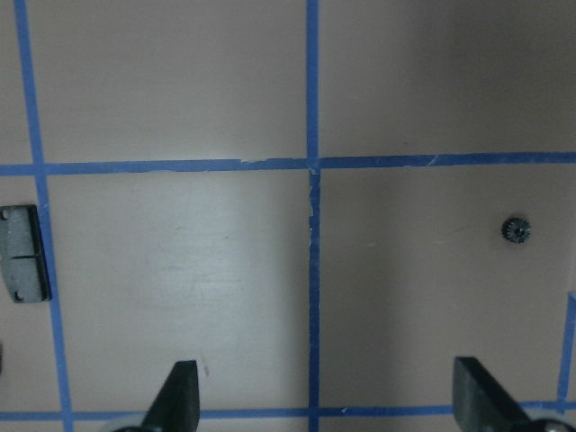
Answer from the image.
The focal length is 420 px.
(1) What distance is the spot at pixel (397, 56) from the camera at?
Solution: 34.8cm
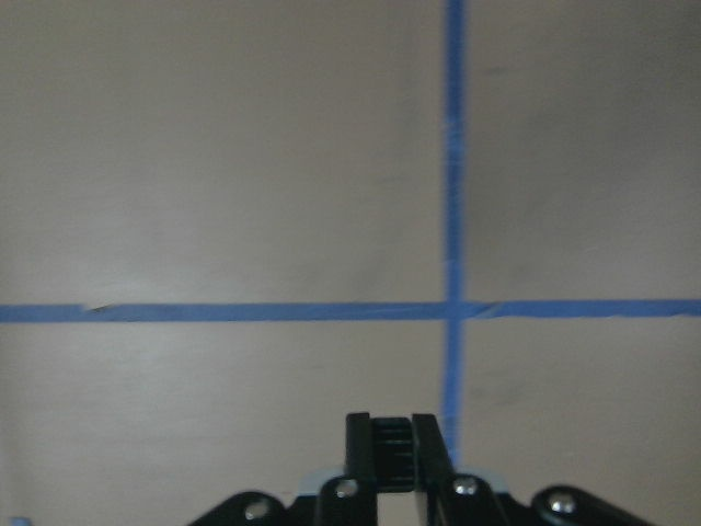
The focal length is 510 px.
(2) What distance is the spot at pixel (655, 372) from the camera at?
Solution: 28.1cm
